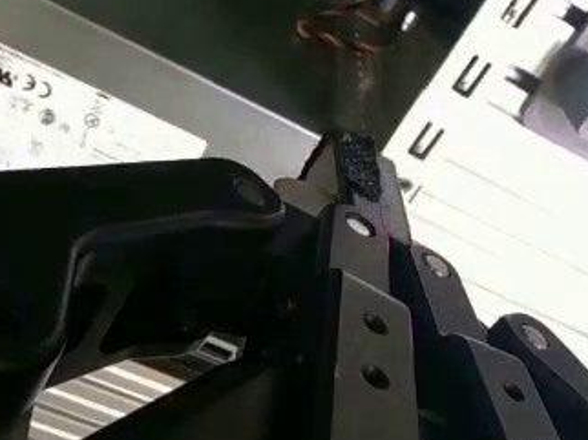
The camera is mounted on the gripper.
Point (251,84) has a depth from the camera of 22 cm.
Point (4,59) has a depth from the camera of 21 cm.
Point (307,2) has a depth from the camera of 32 cm.
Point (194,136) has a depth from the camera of 22 cm.
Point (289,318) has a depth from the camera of 11 cm.
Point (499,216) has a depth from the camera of 41 cm.
